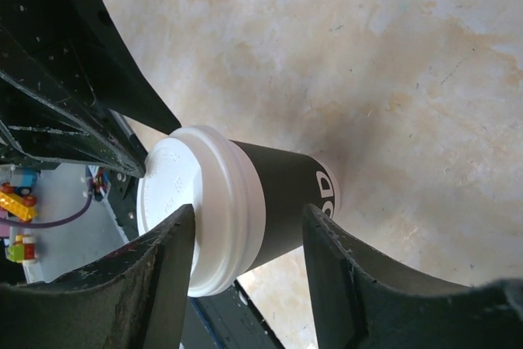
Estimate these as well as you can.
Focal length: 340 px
Looking at the image, is the white lid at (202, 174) situated on the gripper's left or right? Left
How much further along its pointing direction must the tool tip go to reach the level of the white lid? 0.5 in
